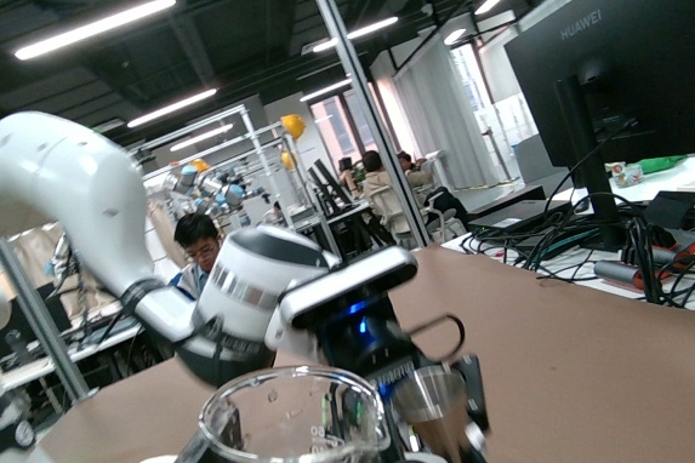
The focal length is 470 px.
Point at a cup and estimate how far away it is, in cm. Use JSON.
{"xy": [298, 435], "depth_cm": 15.6}
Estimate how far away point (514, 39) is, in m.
1.03
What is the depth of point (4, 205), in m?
0.52
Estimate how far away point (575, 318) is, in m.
0.66
